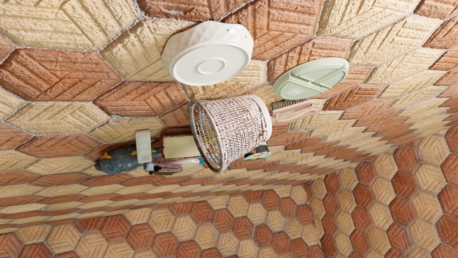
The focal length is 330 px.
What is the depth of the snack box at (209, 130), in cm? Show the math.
Opposite edges: (202, 112), (210, 144)
Real size across the view ≈ 11.1 cm
Size in pixels = √((210 − 202)² + (144 − 112)²) = 33 px
Distance = focal length × real size ÷ size in pixels = 330 × 11.1 ÷ 33 = 111.0 cm
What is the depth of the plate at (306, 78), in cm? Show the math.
Opposite edges: (274, 91), (349, 66)
Real size across the view ≈ 23.7 cm
Size in pixels = √((349 − 274)² + (91 − 66)²) = 79 px
Distance = focal length × real size ÷ size in pixels = 330 × 23.7 ÷ 79 = 99.0 cm
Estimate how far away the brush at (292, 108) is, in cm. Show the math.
Opposite edges: (270, 114), (314, 104)
Real size across the view ≈ 15.1 cm
Size in pixels = √((314 − 270)² + (114 − 104)²) = 45 px
Distance = focal length × real size ÷ size in pixels = 330 × 15.1 ÷ 45 = 110.7 cm
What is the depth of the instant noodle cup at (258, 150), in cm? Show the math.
Opposite edges: (244, 159), (267, 145)
Real size across the view ≈ 11.0 cm
Size in pixels = √((267 − 244)² + (159 − 145)²) = 27 px
Distance = focal length × real size ÷ size in pixels = 330 × 11.0 ÷ 27 = 134.4 cm
